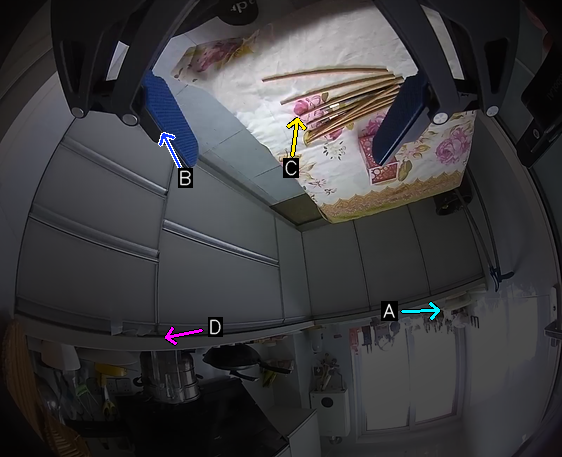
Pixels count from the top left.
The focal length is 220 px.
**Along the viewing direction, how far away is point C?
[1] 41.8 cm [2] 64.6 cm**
1

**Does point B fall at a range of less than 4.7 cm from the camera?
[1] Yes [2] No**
2

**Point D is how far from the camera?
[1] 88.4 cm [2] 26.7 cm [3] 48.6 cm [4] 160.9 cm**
3

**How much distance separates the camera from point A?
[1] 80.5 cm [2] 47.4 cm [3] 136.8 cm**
3

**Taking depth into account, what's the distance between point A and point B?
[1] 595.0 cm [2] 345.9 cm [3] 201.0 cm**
3

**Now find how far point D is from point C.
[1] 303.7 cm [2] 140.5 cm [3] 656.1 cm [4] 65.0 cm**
4

